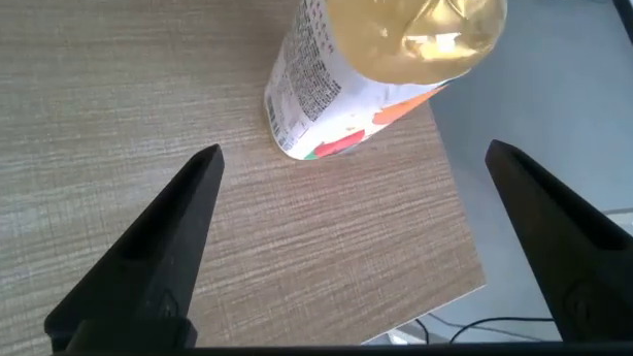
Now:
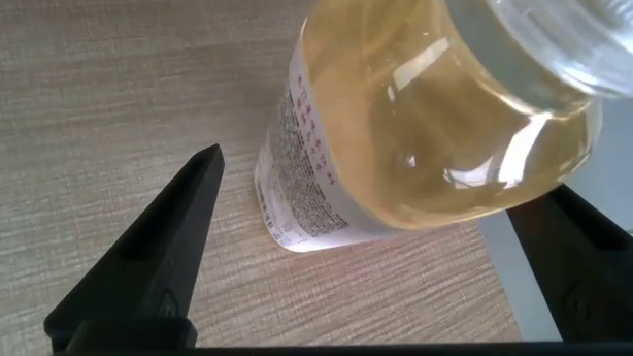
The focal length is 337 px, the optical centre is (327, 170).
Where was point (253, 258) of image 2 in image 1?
[260, 165]
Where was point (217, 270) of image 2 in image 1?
[231, 170]
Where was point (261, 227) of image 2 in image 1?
[268, 141]
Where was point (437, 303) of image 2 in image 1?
[409, 217]
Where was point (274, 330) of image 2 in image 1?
[275, 222]
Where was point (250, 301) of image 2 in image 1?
[256, 198]
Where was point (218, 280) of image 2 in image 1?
[231, 178]
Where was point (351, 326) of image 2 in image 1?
[337, 226]
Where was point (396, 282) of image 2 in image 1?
[376, 196]
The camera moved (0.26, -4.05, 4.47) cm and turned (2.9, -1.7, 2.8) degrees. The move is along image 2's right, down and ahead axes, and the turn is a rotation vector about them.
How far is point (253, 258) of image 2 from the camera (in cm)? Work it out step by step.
Match in image 1: (260, 165)
Lens distortion: small
With the camera's turn undone = (260, 165) rotated by (-2.9, 1.7, -2.8) degrees = (271, 185)
Parallax in y = 185 − 258 = -73 px
Pixels from centre = 185 − 170 = 15 px
Depth = (focal length × move down − pixels from centre × move ahead) / parallax = (337 × (-4.05) − 15 × 4.47) / (-73) = (-1364.85 − 67.05) / (-73) = -1431.9 / (-73) = 19.6 cm
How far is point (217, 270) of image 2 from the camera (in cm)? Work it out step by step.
Match in image 1: (231, 170)
Lens distortion: small
With the camera's turn undone = (231, 170) rotated by (-2.9, 1.7, -2.8) degrees = (242, 191)
Parallax in y = 191 − 270 = -79 px
Pixels from centre = 191 − 170 = 21 px
Depth = (focal length × move down − pixels from centre × move ahead) / parallax = (337 × (-4.05) − 21 × 4.47) / (-79) = (-1364.85 − 93.87) / (-79) = -1458.72 / (-79) = 18.5 cm
